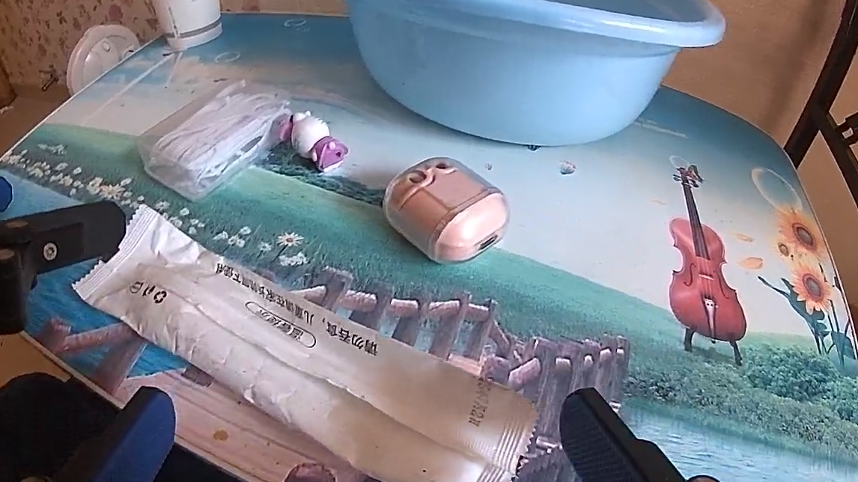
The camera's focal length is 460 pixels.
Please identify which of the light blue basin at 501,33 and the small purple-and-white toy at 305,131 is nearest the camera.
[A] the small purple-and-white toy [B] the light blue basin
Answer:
[B]
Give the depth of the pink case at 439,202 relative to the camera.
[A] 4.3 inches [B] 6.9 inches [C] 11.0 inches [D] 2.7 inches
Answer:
[B]
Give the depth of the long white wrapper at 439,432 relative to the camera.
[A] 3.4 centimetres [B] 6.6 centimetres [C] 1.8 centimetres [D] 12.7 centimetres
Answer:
[D]
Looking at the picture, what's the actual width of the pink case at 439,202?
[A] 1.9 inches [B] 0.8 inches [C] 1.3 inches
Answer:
[A]
